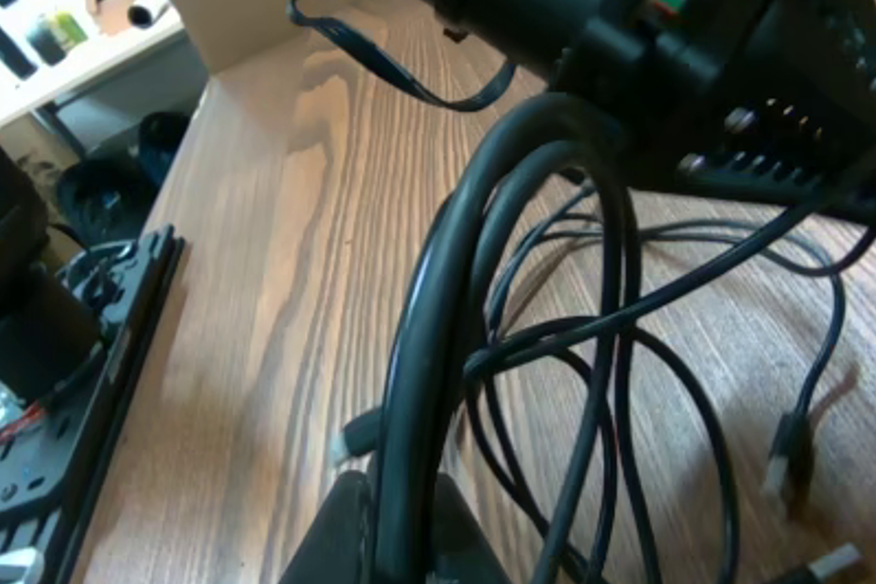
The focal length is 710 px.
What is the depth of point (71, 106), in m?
2.287
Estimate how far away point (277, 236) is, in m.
0.492
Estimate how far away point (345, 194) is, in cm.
49.3
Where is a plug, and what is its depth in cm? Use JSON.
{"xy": [791, 448], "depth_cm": 22.5}
